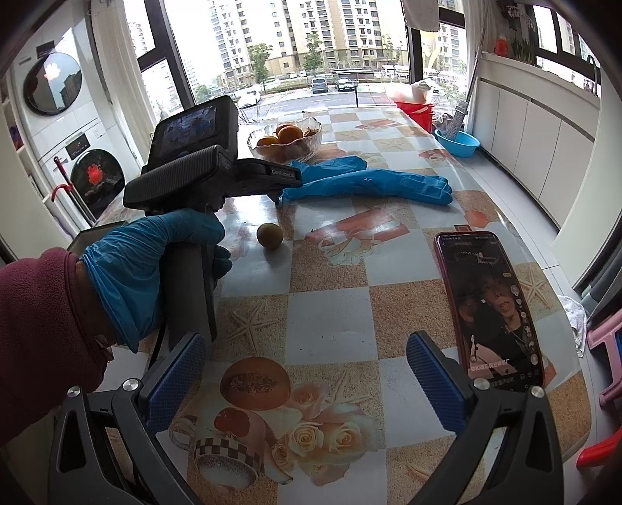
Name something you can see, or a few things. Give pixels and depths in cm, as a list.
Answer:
- phone [493, 307]: 14.1 cm

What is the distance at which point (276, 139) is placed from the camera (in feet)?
1.04

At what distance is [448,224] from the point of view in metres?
0.22

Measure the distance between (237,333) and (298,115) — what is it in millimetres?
579

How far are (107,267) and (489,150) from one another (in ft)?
6.58

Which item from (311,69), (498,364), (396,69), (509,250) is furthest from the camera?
(311,69)

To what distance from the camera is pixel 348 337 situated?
0.542ft

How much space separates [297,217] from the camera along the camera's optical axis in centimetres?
26.4

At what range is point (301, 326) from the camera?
0.18 meters

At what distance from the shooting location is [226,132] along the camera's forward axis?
15.6cm

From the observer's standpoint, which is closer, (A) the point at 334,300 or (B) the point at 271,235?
(A) the point at 334,300

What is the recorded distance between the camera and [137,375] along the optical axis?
16.3 cm

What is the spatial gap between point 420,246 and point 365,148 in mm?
234

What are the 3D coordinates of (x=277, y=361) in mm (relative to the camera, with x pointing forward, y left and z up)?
(162, 20, -69)

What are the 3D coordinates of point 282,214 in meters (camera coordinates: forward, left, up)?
(0.271, 0.025, 0.060)

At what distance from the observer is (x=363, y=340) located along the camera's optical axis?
0.16m

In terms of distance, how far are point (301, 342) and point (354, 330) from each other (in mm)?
40

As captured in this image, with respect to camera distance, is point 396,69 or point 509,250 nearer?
point 509,250
